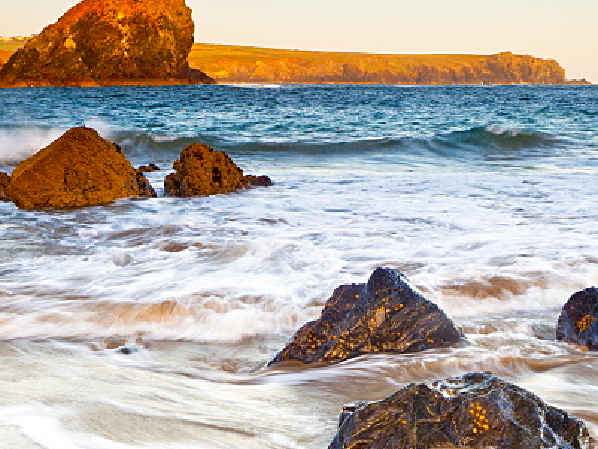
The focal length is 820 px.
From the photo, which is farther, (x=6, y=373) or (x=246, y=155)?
(x=246, y=155)

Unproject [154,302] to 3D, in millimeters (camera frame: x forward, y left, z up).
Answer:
(4604, 773, -410)

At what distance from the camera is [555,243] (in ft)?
19.8

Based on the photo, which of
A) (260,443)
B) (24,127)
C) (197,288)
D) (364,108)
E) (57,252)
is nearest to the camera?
(260,443)

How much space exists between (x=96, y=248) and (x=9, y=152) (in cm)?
1100

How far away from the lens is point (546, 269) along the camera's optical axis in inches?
200

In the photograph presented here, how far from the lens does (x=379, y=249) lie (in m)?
6.10

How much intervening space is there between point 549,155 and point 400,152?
3.06 metres

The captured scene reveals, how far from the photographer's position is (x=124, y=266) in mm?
5629

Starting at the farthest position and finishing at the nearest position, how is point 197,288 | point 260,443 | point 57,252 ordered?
point 57,252, point 197,288, point 260,443

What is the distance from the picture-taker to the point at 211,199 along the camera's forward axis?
9122 millimetres

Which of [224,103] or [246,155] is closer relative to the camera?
[246,155]

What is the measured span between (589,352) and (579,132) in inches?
832

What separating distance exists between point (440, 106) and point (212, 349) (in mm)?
37896

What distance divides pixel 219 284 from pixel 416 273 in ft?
4.01

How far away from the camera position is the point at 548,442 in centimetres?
236

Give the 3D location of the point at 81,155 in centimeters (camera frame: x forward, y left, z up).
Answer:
(890, 228, 75)

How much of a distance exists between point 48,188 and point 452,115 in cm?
2540

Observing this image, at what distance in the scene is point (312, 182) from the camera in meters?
11.4

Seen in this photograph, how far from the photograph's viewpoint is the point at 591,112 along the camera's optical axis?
116ft

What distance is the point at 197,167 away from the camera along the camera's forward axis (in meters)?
9.49

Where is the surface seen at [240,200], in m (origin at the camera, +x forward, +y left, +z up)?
(9.04, 0.62, 0.27)

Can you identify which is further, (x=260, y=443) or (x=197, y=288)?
(x=197, y=288)
